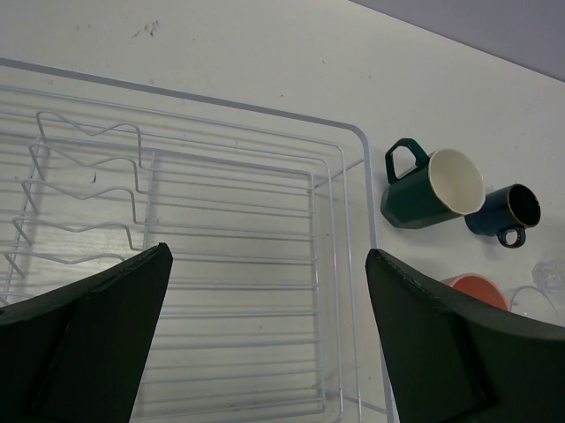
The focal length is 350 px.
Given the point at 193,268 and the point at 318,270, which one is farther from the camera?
the point at 318,270

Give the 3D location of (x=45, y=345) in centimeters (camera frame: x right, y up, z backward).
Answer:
(-4.9, -2.8, -7.2)

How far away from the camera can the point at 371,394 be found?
1.340ft

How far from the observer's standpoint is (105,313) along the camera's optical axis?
0.095m

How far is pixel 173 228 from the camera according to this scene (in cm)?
38.2

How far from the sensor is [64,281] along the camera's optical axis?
33.3 centimetres

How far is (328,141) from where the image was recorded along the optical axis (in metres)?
0.486

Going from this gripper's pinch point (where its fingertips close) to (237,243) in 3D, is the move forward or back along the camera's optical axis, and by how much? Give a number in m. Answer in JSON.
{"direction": "forward", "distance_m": 0.253}

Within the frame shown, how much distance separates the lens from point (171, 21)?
45.1 centimetres

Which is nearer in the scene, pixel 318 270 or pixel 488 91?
pixel 318 270

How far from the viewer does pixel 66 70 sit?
385mm

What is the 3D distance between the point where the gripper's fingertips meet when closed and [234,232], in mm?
260

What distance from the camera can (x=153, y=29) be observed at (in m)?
0.439

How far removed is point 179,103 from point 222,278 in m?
0.220

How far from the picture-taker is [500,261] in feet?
1.768

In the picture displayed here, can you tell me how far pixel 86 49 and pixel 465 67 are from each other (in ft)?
2.059

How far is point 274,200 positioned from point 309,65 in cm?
22.4

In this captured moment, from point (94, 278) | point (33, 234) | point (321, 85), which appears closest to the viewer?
point (94, 278)

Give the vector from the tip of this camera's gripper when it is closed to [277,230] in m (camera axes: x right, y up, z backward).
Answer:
(0.001, -0.003, -0.275)

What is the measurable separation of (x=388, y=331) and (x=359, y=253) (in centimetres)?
34.2

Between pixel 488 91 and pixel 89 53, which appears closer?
pixel 89 53

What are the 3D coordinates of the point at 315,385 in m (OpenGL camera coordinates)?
(0.039, -0.195, -0.389)

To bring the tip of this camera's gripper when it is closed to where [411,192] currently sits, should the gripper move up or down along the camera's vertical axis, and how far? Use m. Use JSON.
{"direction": "up", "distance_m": 0.043}

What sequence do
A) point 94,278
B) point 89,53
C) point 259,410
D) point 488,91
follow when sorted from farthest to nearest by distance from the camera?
1. point 488,91
2. point 89,53
3. point 259,410
4. point 94,278

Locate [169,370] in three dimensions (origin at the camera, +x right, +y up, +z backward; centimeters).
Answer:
(-11.2, -15.7, -34.3)

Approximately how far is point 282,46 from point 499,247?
1.505 ft

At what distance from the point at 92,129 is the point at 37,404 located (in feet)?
1.217
